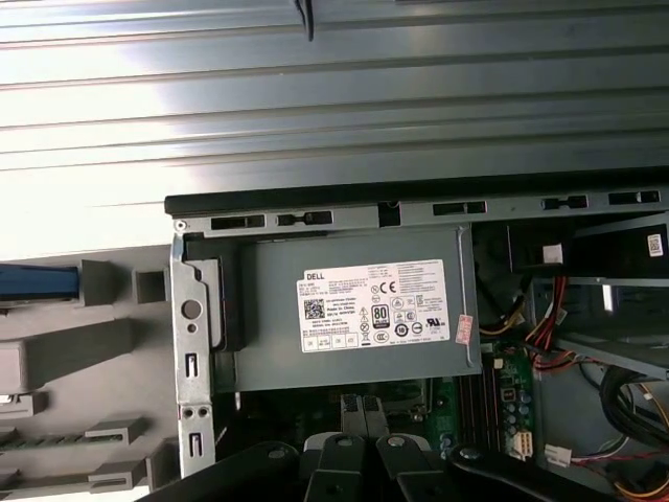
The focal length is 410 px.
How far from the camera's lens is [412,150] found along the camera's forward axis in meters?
0.383

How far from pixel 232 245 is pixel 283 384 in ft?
0.249

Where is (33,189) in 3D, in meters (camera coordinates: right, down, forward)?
(-0.277, -0.061, 0.376)

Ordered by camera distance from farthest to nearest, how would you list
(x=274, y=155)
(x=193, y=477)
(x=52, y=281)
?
(x=274, y=155), (x=52, y=281), (x=193, y=477)

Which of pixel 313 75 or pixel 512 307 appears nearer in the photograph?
pixel 512 307

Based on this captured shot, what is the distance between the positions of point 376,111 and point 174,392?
31.4 cm

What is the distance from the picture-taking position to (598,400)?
0.367 meters

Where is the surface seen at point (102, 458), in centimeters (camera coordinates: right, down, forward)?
(-20.3, 17.7, 35.8)

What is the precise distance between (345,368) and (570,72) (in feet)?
1.192

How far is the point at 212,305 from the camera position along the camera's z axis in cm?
20.1

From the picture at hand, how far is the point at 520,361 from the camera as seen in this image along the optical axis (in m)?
0.353

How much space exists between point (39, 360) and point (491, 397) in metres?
0.329

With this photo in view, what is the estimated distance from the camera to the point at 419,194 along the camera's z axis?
0.208m

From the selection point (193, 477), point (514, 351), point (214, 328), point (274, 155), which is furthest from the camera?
point (274, 155)

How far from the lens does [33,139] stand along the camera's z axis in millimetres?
378

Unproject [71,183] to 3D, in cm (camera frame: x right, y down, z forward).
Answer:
(-24.2, -6.7, 37.7)

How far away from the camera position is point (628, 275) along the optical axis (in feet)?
0.834

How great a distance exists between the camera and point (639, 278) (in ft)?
0.807

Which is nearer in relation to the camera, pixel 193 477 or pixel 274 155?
pixel 193 477

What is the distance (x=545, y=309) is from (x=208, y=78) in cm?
36.9

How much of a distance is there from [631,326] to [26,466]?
545 mm

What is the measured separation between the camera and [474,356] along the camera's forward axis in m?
0.215
